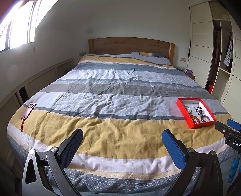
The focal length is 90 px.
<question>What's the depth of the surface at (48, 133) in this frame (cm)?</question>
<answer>28.4 centimeters</answer>
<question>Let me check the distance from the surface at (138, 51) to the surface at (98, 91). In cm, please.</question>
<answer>154.6 centimeters</answer>
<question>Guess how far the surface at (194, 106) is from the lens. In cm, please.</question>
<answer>45.6 centimeters</answer>
